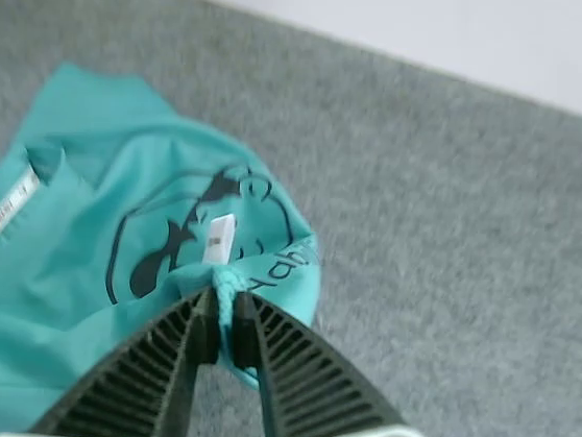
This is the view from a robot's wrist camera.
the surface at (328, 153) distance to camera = 0.397 metres
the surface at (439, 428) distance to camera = 0.295 metres
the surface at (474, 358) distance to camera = 0.320 metres
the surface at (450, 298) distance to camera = 0.340 metres
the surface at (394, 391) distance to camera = 0.303 metres
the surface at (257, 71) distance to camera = 0.439 metres
